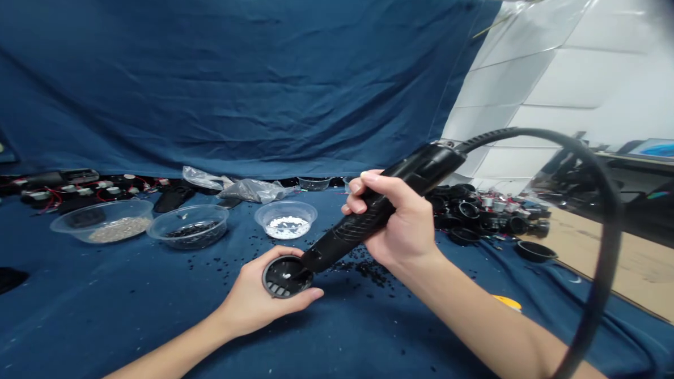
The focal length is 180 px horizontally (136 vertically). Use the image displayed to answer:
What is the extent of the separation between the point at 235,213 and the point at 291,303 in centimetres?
38.1

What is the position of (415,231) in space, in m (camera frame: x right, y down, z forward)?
(0.057, 0.041, 0.135)

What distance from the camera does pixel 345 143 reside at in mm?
647

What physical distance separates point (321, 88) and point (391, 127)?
0.27 metres

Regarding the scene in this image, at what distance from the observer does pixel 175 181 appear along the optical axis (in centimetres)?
56.7

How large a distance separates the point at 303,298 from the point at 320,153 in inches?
22.48

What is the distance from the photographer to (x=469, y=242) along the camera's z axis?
0.43m

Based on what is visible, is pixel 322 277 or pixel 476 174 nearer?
pixel 322 277

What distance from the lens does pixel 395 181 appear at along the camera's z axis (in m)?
0.14

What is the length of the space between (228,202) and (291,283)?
440 millimetres

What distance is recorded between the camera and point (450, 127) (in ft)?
2.11

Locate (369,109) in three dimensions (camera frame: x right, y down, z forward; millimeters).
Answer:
(96, -324, 575)

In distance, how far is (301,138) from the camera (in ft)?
1.94

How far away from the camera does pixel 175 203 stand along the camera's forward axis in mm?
475

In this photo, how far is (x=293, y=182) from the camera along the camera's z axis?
2.230ft

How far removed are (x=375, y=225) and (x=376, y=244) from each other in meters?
0.02

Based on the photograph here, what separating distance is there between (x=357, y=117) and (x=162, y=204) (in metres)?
0.65

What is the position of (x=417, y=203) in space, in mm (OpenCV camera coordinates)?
(56, 13, 133)

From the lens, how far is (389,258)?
160mm
